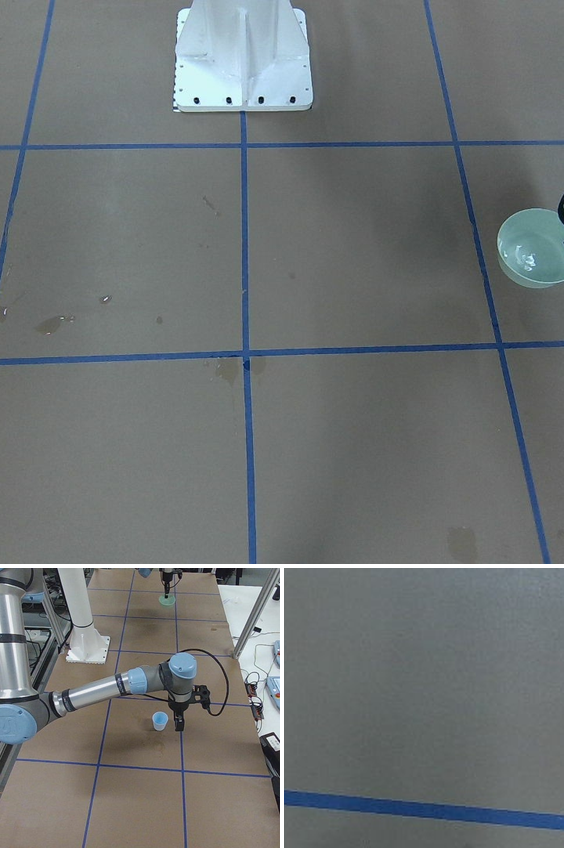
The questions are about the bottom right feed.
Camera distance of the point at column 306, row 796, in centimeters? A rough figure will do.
42 centimeters
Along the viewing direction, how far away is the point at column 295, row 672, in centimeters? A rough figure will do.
44 centimeters
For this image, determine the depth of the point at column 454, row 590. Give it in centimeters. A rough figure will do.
43 centimeters
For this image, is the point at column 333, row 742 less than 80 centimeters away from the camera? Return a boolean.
true
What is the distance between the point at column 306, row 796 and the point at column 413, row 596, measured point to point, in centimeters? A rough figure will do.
16 centimeters
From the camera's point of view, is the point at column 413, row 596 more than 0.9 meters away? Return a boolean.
false
